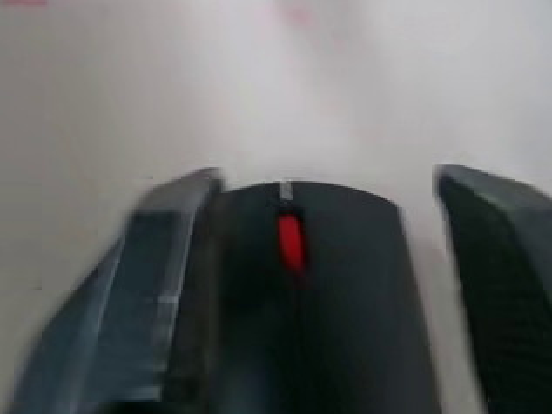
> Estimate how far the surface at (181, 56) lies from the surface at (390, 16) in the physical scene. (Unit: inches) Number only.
3
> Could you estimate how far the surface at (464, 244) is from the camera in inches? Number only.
4
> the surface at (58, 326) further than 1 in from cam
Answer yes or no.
yes
